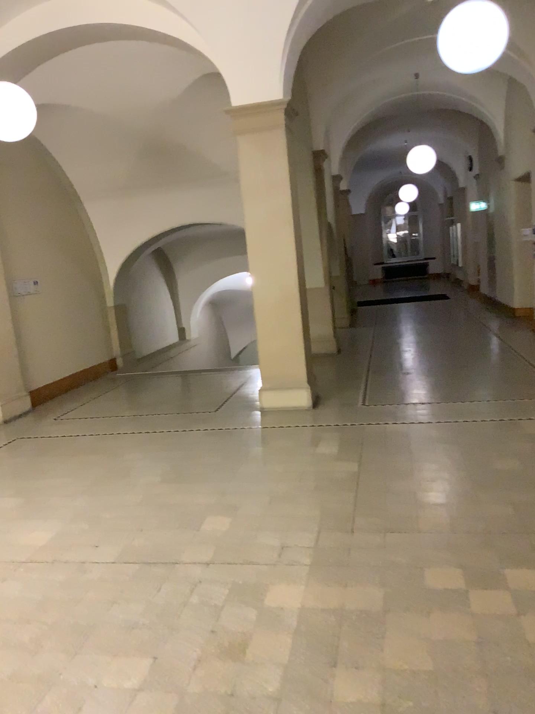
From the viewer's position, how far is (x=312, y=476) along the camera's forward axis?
4.53 meters

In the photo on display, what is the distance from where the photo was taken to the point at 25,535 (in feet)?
13.1

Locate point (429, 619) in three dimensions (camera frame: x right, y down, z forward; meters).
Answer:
(0.74, 1.23, 2.69)

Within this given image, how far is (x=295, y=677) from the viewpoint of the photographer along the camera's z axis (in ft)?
7.90

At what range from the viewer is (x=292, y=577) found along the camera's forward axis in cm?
315

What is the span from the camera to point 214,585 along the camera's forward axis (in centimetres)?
314

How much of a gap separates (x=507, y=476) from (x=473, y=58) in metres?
3.04

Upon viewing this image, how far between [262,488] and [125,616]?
5.42ft

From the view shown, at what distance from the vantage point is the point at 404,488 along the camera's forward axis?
163 inches

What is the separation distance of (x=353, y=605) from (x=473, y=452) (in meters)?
2.24

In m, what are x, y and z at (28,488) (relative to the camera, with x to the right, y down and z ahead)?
(-1.96, 1.14, 4.86)

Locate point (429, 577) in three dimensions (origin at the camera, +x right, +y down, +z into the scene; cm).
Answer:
(84, 117, 303)

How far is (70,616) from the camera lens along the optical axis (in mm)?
2992

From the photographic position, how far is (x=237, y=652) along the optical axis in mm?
2600

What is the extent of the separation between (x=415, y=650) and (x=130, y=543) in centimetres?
190

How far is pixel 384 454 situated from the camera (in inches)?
189
